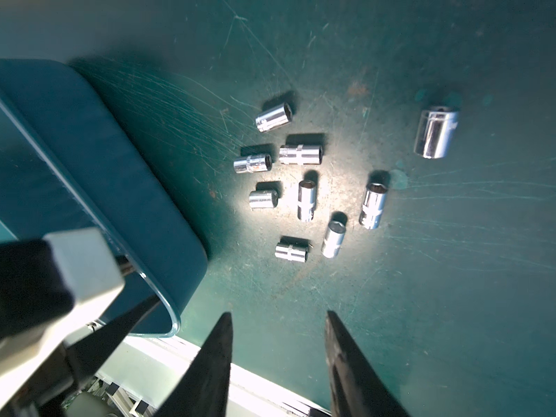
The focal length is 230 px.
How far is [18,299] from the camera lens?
0.07 meters

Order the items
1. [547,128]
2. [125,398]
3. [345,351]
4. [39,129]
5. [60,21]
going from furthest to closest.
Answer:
[125,398]
[60,21]
[39,129]
[547,128]
[345,351]

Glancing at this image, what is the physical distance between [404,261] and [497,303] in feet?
0.20

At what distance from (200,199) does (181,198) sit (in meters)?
0.02

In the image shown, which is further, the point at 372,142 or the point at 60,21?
the point at 60,21

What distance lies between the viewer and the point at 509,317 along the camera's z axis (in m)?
0.16

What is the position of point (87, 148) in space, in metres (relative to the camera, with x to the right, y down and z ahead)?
(-0.133, -0.039, 0.157)

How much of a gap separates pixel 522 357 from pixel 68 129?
34.5 centimetres

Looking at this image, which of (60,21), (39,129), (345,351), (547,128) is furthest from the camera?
(60,21)

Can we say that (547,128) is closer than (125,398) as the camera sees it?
Yes

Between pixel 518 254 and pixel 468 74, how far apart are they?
101mm

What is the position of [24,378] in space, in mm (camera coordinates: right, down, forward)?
(-106, 67, 97)

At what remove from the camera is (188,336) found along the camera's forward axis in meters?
0.36

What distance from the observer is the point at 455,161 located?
12.6cm

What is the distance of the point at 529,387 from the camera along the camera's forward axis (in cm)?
18.3

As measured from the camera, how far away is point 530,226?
130 millimetres

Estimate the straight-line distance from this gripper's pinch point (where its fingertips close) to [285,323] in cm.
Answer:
17.0

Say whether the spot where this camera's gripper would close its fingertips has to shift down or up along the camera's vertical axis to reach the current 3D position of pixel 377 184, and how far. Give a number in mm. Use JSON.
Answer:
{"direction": "up", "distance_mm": 62}

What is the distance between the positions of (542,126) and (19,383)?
0.813ft

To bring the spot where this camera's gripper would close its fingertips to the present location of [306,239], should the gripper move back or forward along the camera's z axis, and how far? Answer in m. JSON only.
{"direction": "forward", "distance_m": 0.090}

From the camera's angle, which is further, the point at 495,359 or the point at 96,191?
the point at 495,359

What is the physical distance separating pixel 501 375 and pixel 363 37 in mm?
246

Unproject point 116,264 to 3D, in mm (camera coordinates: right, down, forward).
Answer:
(-71, 23, 101)

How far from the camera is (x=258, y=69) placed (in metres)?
0.14

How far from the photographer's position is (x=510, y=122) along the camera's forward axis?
4.35 inches

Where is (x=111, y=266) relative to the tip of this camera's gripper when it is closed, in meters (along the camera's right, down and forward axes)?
(-0.070, -0.025, 0.003)

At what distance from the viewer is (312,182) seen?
0.515 ft
